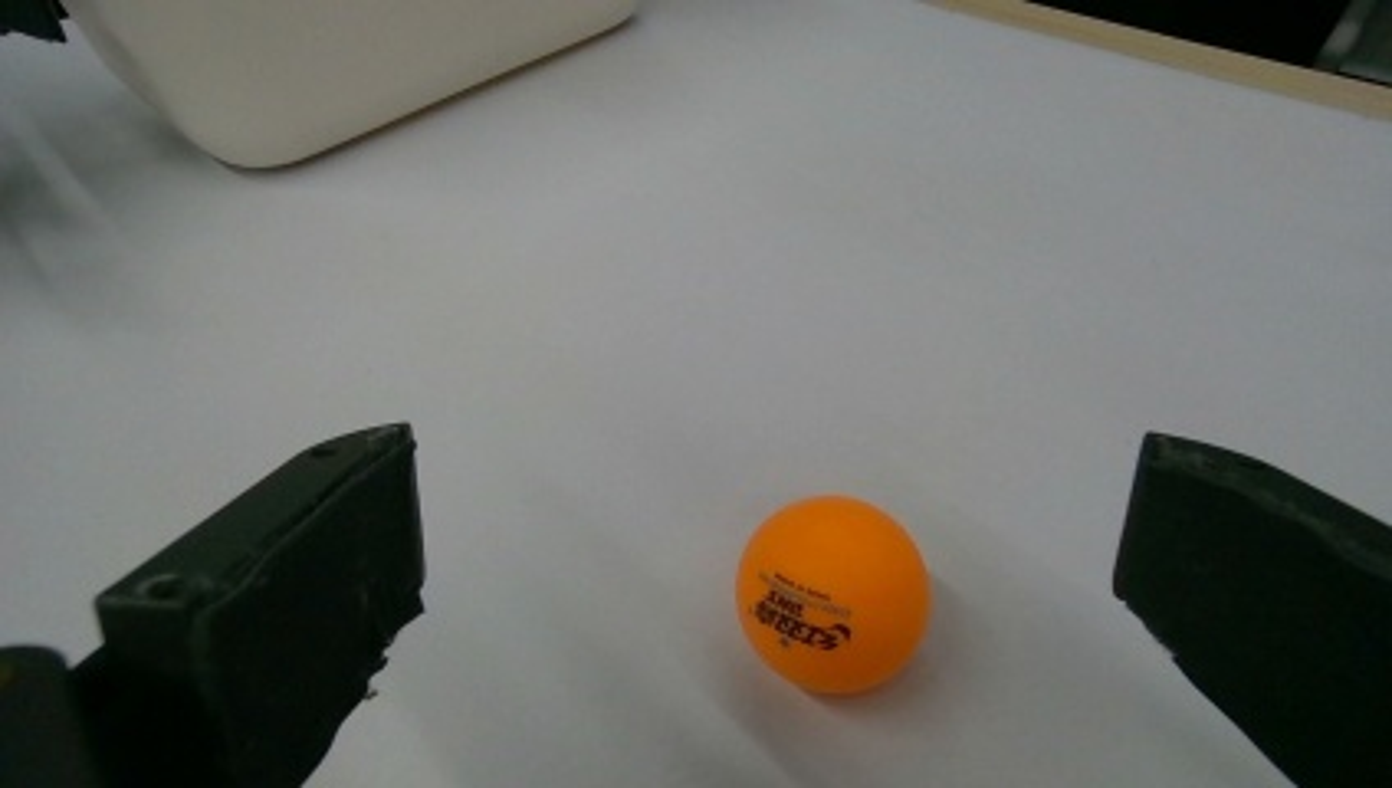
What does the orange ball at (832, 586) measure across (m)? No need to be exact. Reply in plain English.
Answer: The orange ball at (832, 586) is approximately 0.04 m in width.
